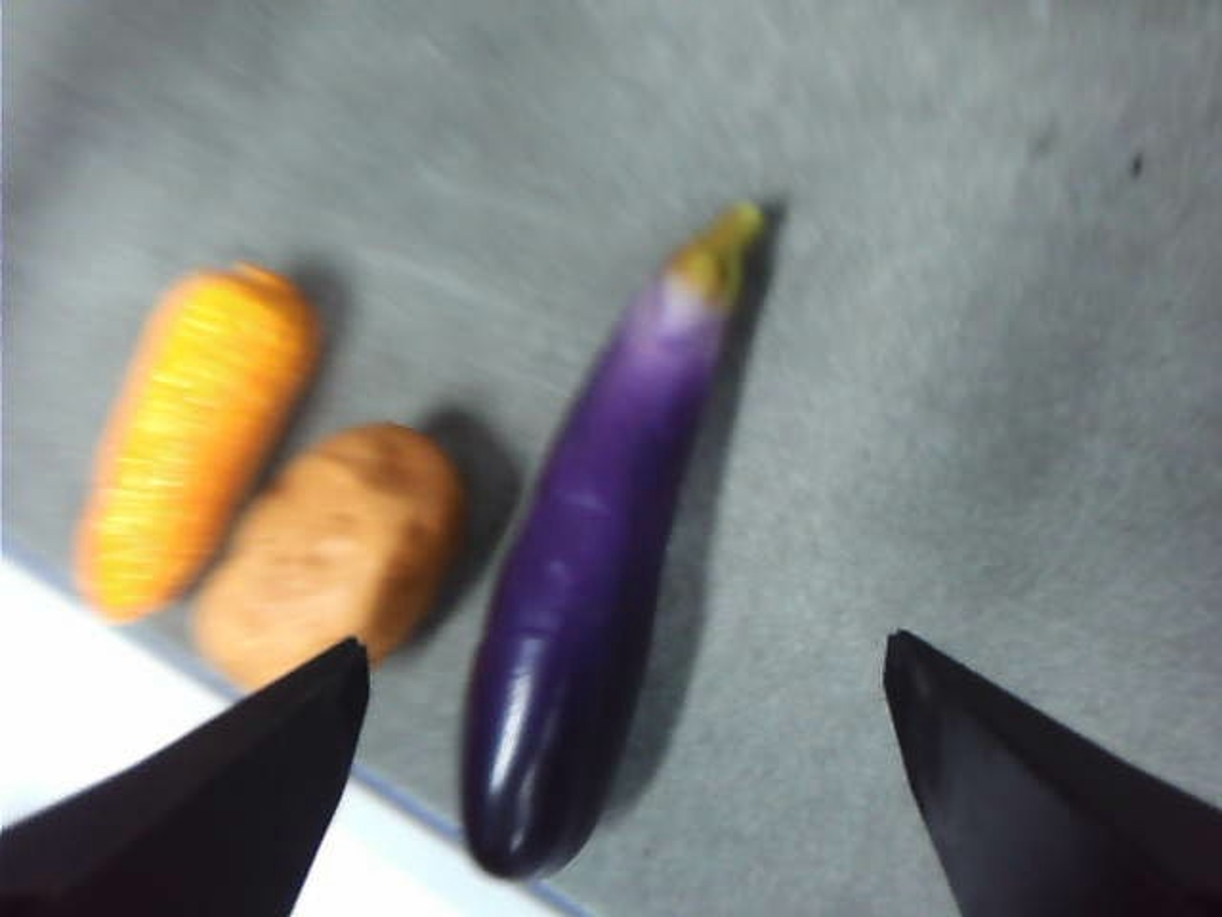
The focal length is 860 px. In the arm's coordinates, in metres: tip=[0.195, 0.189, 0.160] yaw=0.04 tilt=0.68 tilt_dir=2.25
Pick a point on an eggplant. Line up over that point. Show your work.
Eggplant: at (558, 669)
Spot straight below the gripper: (829, 630)
Error right in the image ~ -0.059 m
Error up in the image ~ -0.010 m
Image right, in the arm's axes = (cos(yaw), sin(yaw)) = (cos(0.04), sin(0.04)) = (0.999, 0.040)
Image up, in the arm's axes = (-sin(yaw), cos(yaw)) = (-0.040, 0.999)
Move = error right * image right + error up * image up = -0.059 * (0.999, 0.040) + (-0.010) * (-0.040, 0.999) = (-0.059, -0.012) m
Goal = tip + move = (0.195, 0.189) + (-0.059, -0.012) = (0.136, 0.177) m
Distance to move = sqrt((-0.059)**2 + (-0.012)**2) = 0.060 m
Lined up before moving (within 0.02 m)? 0.060 >= 0.02, so no
